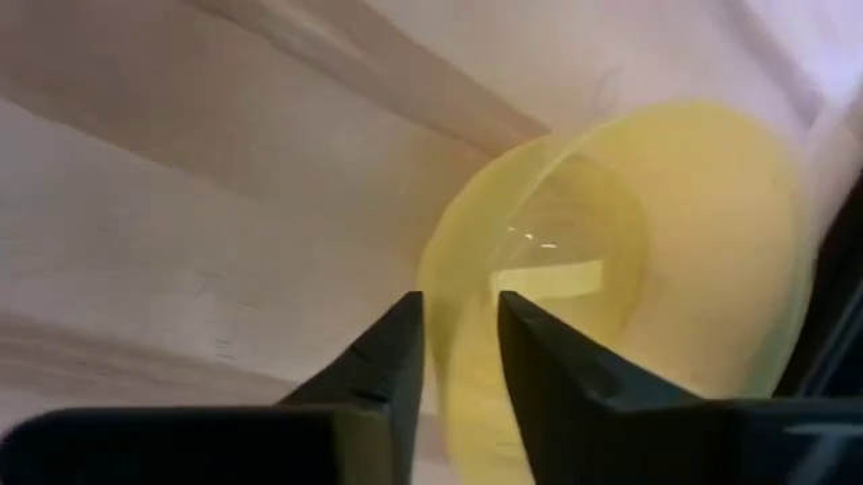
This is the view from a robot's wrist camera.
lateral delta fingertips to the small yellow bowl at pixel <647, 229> I'd say 2.8 in to the right.
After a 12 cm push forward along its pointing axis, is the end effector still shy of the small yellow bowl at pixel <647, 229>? No
